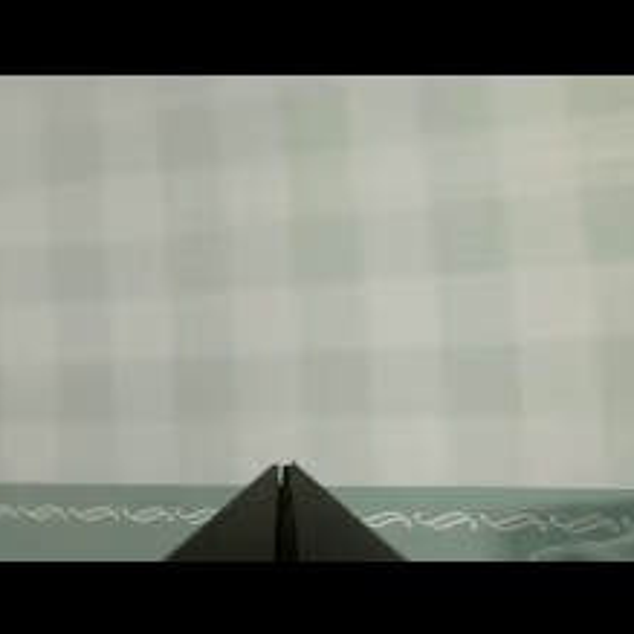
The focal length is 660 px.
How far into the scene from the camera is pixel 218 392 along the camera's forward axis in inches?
16.63

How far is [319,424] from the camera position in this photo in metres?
0.410

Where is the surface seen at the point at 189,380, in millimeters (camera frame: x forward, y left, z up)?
(426, 83, -41)

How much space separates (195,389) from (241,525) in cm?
28.7

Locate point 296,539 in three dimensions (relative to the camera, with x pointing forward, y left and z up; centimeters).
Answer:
(15.5, 0.5, -5.3)

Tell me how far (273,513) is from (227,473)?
272 millimetres

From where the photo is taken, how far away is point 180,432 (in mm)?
425

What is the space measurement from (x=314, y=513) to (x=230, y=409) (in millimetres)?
272

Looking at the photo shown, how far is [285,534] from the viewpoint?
174mm

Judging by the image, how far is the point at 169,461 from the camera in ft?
1.398

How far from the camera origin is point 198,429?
424 mm

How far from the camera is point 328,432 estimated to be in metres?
0.408

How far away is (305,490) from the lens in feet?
0.560

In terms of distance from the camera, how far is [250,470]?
41.7 cm

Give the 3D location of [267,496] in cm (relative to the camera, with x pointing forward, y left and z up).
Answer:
(16.5, 1.2, -4.5)
